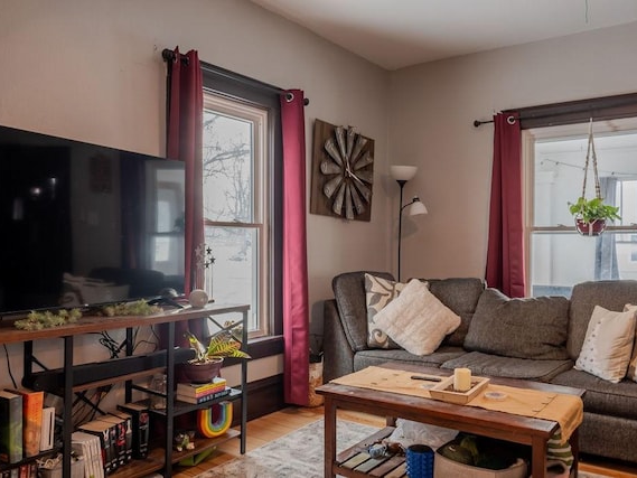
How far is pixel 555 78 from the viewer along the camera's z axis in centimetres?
418

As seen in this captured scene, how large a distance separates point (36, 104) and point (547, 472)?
271 centimetres

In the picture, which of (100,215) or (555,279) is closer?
(100,215)

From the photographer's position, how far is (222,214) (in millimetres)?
3577

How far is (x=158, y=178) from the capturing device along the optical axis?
2.81 meters

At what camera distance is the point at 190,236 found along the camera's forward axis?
3050 millimetres

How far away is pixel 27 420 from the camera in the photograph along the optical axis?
2121 millimetres

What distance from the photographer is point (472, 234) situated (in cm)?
457

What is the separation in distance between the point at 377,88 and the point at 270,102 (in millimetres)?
1471

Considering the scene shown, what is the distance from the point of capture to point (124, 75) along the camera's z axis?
287cm

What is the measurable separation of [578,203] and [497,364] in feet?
4.66

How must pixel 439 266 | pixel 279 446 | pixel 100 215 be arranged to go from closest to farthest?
1. pixel 100 215
2. pixel 279 446
3. pixel 439 266

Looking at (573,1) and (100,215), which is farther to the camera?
(573,1)

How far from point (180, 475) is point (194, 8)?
2.58 metres

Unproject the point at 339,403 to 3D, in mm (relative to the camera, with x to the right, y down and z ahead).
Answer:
(95, 728, 2426)

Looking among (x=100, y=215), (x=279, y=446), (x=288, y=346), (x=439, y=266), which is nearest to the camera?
(x=100, y=215)

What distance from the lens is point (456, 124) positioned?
467 centimetres

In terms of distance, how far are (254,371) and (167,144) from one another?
1.59m

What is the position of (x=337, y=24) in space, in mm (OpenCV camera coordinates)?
(140, -1569, 4002)

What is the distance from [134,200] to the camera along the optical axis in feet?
8.83

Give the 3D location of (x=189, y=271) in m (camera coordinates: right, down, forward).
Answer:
(-0.71, 0.18, 3.07)

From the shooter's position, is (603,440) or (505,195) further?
(505,195)

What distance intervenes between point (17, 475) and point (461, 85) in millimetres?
4095
